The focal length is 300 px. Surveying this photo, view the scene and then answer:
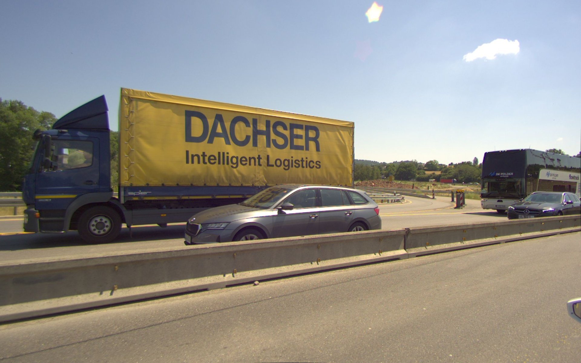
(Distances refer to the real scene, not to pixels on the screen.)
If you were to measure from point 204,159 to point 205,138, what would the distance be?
0.56 metres

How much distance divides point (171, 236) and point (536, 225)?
37.3 feet

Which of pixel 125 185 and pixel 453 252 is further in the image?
pixel 125 185

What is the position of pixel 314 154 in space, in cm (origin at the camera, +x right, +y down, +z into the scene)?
(73, -94, 999)

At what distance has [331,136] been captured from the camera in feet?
33.9

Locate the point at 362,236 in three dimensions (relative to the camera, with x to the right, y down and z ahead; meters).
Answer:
(1.31, 0.95, 5.64)

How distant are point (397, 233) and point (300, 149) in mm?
4478

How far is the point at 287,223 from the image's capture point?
575cm

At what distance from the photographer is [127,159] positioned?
7143mm

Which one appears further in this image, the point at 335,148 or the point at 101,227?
the point at 335,148

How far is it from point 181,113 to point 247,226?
3994 millimetres

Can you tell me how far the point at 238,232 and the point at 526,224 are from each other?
30.7ft

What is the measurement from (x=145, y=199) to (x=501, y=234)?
32.8ft

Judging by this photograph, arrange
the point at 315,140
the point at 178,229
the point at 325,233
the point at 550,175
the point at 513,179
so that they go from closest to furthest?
the point at 325,233, the point at 178,229, the point at 315,140, the point at 513,179, the point at 550,175

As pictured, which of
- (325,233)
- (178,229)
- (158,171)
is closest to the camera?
(325,233)

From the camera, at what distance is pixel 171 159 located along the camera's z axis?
24.9 ft

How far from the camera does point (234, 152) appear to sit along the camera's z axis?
8.48 metres

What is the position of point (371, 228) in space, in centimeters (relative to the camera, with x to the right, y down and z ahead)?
(187, 101, 705)

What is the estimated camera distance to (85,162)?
6943 mm

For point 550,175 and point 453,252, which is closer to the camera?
point 453,252

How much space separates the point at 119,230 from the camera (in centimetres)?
715

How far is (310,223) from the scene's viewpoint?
6095 mm

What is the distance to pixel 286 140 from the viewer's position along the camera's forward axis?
9.41m
